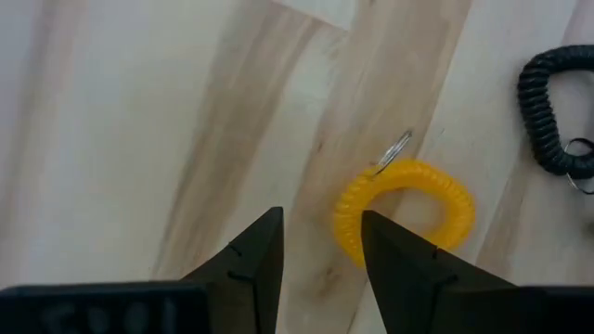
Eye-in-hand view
| gripper tip distance to the orange spring keychain seen at (391,175) (centimeters) | 3.0 |
| left/right shift for the black spring keychain seen at (568,58) (centimeters) | 9.5 right |
| forward reach from the fingertips to the black spring keychain seen at (568,58) (centimeters) | 2.8 |
